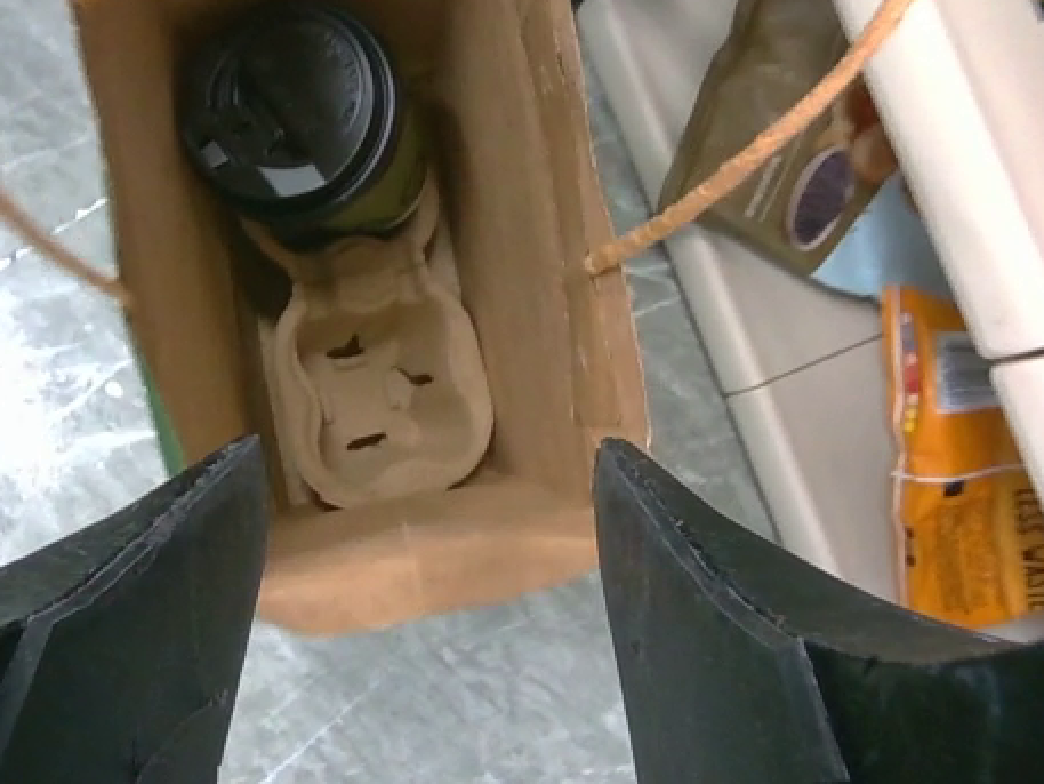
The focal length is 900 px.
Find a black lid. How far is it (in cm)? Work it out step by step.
Pixel: (288, 97)
Edge pixels: (207, 177), (375, 40)
Apparent size = sqrt((375 - 207)^2 + (177 - 40)^2) = 217 px
True size ≈ 8.2 cm
Distance = focal length * true size / apparent size = 900 * 8.2 / 217 = 34.0 cm
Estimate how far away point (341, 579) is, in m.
0.21
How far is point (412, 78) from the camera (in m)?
0.44
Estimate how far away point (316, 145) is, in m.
0.34
